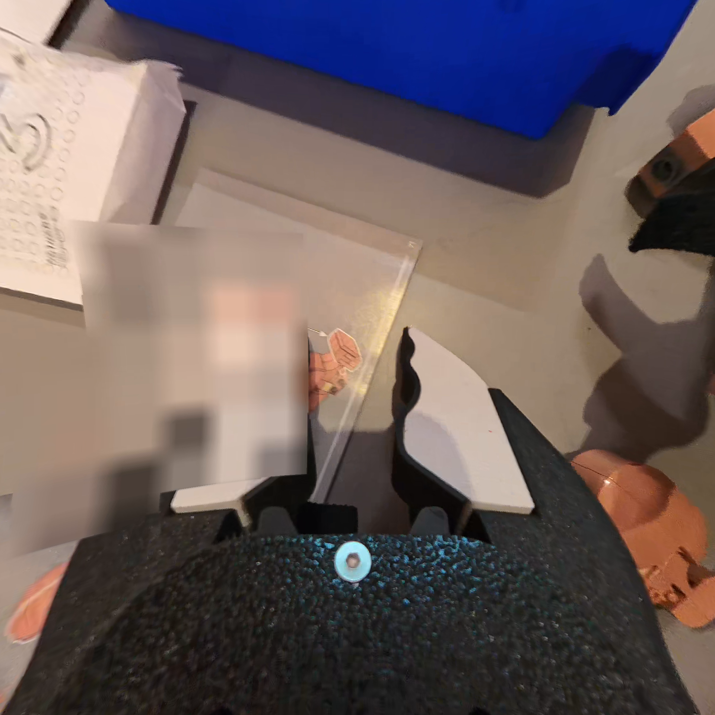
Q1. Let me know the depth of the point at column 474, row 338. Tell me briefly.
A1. Estimated at 14.7cm.

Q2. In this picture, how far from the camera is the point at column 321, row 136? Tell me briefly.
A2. It's roughly 16.5cm from the lens.

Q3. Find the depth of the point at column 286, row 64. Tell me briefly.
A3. Approximately 17.1cm.

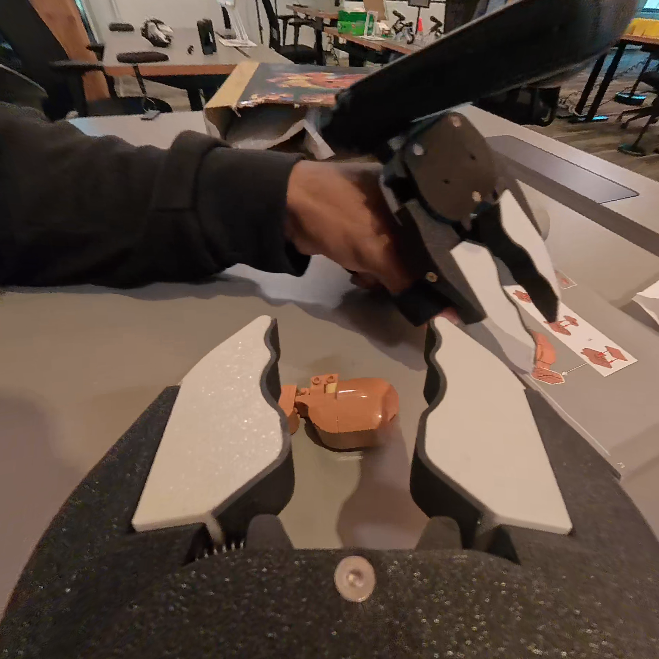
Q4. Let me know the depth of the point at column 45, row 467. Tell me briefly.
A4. Estimated at 18.2cm.

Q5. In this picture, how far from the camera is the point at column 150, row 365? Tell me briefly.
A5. It's roughly 23.0cm from the lens.

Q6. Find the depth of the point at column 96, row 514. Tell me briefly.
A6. Approximately 6.3cm.

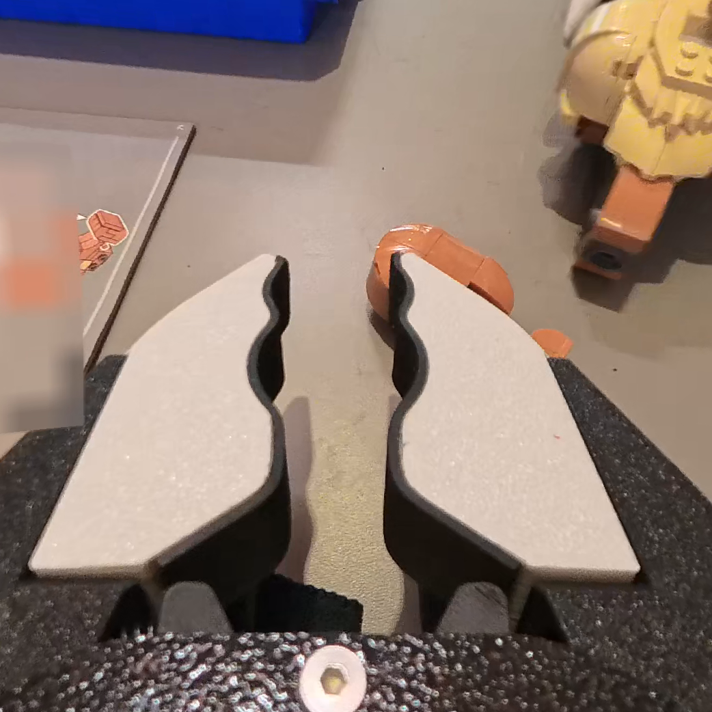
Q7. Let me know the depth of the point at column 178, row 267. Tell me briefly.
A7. Estimated at 20.8cm.

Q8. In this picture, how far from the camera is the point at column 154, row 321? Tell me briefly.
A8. It's roughly 19.5cm from the lens.

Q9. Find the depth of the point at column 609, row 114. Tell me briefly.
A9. Approximately 18.5cm.

